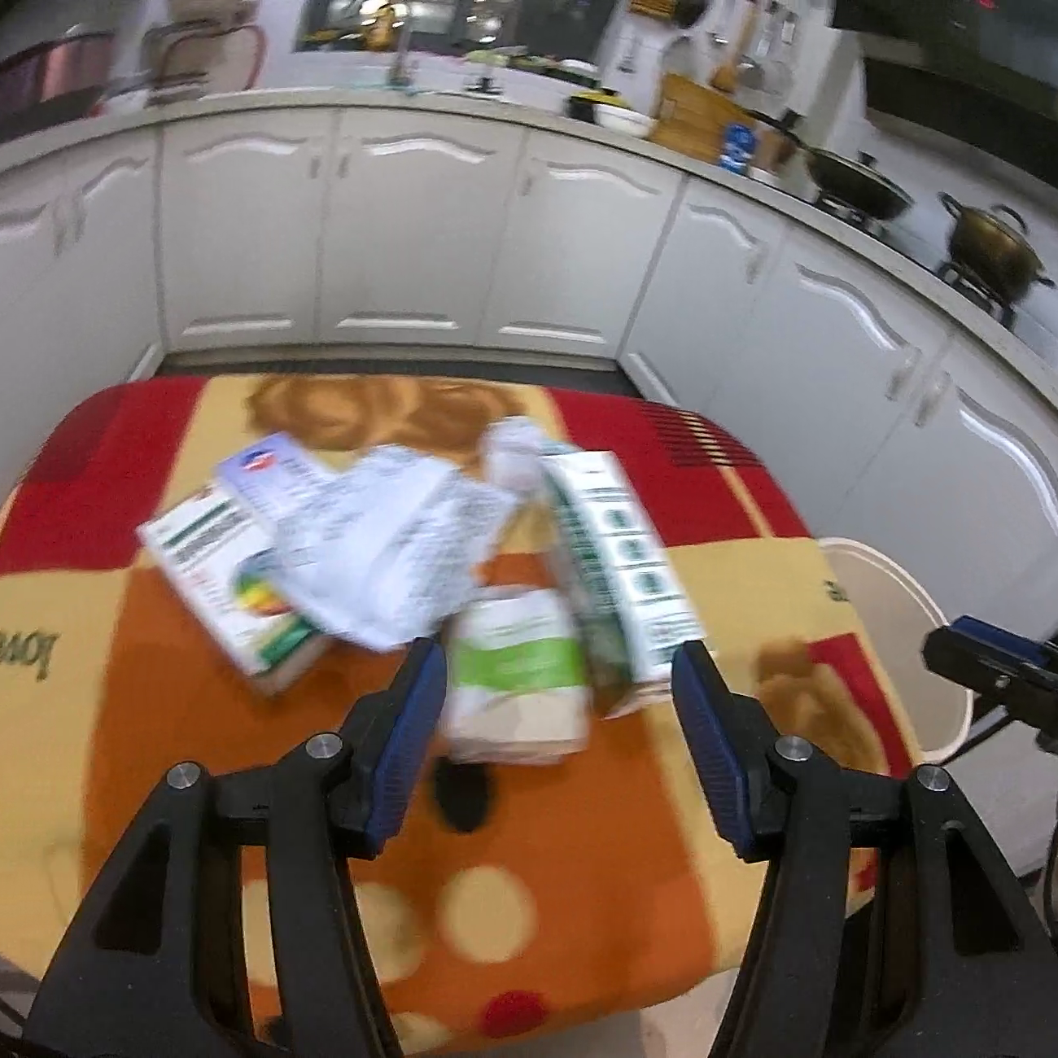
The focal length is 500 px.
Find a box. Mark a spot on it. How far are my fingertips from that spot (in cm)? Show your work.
Where the fingertips would meet: pixel (556, 663), depth: about 13.1 cm
Box: pixel (629, 601), depth: about 19.5 cm
Ahead = object depth - fingertip depth = 19.5 - 13.1 = 6.4 cm
Right of the fingertips: about 2.9 cm
Down from the fingertips: about -0.8 cm
Total distance = sqrt(ahead^2 + right^2 + down^2) = sqrt(6.4^2 + 2.9^2 + (-0.8)^2) = 7.1 cm
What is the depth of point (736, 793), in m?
0.070
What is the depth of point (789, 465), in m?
0.938
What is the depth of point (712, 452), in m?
0.387
